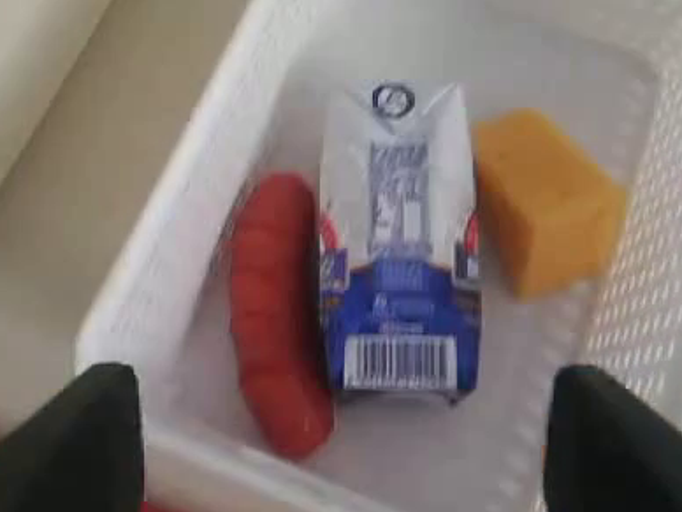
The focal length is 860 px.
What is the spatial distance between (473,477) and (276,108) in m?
0.140

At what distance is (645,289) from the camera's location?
26.5cm

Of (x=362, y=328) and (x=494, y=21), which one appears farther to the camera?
(x=494, y=21)

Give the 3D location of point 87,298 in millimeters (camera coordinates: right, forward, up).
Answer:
(-88, 305, -14)

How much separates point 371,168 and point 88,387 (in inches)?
6.71

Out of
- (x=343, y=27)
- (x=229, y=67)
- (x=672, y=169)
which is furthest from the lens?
(x=343, y=27)

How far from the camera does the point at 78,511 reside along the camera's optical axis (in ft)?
0.317

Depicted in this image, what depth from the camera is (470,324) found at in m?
0.258

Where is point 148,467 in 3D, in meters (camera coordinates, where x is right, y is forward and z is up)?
(-0.063, 0.292, -0.069)

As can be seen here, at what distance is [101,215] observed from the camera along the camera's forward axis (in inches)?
12.30

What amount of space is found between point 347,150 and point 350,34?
79 millimetres

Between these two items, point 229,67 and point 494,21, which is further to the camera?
point 494,21

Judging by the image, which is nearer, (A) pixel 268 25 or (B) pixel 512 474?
(A) pixel 268 25

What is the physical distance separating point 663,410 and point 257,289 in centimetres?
12.3

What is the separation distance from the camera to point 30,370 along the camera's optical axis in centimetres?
29.8

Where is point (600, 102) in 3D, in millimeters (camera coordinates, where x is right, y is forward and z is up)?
(99, 326, 58)

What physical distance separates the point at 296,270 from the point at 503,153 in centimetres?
8.1

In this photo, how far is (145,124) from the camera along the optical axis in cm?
32.2

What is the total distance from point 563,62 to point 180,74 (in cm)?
14.8

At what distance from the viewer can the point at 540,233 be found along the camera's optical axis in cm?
27.0

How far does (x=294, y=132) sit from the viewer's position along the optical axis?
319 millimetres

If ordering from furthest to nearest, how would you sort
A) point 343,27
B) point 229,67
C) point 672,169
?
1. point 343,27
2. point 672,169
3. point 229,67

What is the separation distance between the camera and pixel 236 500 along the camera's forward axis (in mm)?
291
